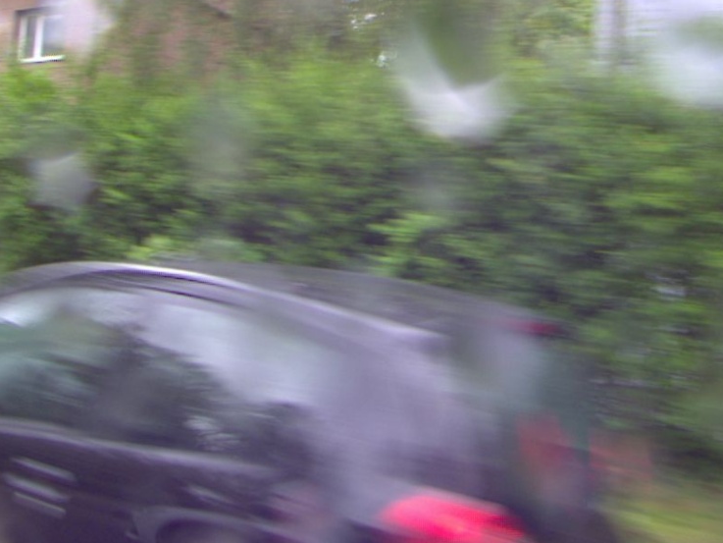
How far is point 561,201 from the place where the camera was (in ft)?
24.2

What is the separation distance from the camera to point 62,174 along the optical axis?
10.1 meters

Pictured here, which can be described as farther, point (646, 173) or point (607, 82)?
point (607, 82)

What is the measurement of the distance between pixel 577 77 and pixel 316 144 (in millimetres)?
2293

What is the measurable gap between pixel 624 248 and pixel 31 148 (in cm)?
635

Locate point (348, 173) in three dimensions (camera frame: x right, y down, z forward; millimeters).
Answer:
(-101, -781, 8074)

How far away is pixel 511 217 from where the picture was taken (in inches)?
294

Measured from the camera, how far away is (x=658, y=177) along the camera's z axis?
22.2ft

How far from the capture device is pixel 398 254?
7.89 meters

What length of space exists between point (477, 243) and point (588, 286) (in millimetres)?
1098

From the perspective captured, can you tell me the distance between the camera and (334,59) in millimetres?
9343

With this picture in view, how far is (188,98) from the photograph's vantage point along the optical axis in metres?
11.1

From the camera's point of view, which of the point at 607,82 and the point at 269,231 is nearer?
the point at 607,82

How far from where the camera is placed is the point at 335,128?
8207 mm

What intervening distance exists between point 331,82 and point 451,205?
186cm

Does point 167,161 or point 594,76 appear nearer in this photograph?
point 594,76

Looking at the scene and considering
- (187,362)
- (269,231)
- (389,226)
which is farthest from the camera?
(269,231)

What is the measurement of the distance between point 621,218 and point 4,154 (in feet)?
21.0

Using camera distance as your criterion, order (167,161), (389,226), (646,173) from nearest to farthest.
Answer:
(646,173), (389,226), (167,161)

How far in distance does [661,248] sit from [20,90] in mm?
8582

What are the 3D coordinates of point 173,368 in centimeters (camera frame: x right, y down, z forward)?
(-52, 26, 267)

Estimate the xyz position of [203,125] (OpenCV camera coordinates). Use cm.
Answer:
(-157, -139, 968)

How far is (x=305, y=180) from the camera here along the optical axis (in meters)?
8.06
